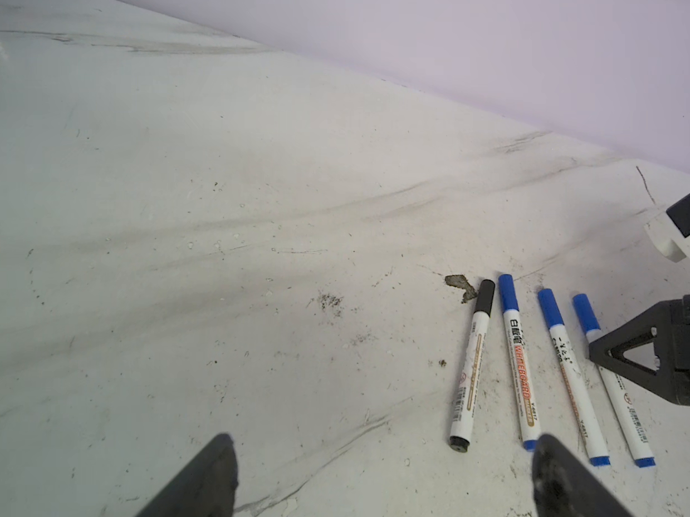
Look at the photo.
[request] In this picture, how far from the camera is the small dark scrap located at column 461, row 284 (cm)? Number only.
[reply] 33.3
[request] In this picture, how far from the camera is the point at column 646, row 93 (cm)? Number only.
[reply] 44.3
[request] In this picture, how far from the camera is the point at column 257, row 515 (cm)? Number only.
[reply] 22.5
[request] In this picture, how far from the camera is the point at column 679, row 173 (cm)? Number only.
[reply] 51.6
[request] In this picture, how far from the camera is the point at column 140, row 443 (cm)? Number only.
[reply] 23.5
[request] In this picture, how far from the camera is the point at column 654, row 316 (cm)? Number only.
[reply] 25.2
